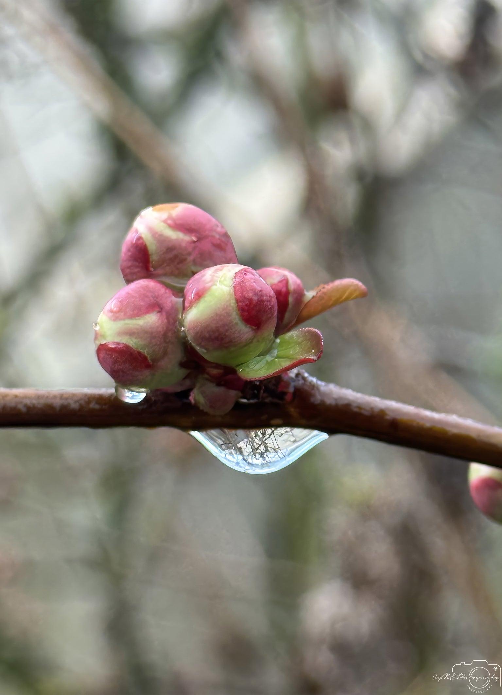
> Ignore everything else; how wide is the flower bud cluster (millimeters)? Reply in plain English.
The flower bud cluster is roughly 14 millimeters across.
